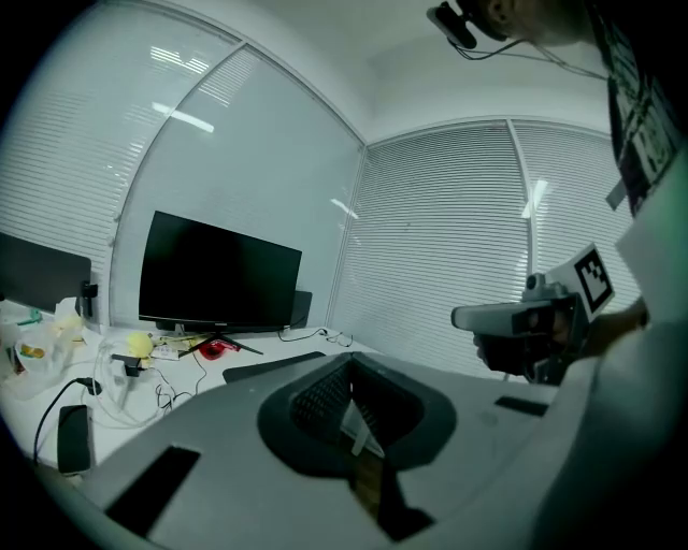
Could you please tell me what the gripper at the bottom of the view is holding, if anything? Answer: The gripper does not appear to be holding anything.
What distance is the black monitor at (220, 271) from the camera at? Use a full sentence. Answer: The z-distance from the camera to the black monitor at (220, 271) is 52.4 cm.
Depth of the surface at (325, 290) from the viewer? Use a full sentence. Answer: The camera is separated from the surface at (325, 290) by 122.5 cm.
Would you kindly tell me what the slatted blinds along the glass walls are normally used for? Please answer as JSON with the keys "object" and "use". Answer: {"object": "blinds", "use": "blocking light and providing privacy"}
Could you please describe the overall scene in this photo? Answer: This is a fisheye view of an office-like room with glass partitions and closed blinds. A white desk on the left holds a dark screen, cables, a phone-like device and assorted clutter. On the right, part of a person is visible near a hand-held device with a black-and-white square marker on it.
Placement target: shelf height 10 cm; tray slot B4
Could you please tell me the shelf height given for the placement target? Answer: The shelf height given is 10 cm.
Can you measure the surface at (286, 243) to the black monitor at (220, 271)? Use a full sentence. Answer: The distance separating the surface at (286, 243) and the black monitor at (220, 271) is roughly 45.0 cm.
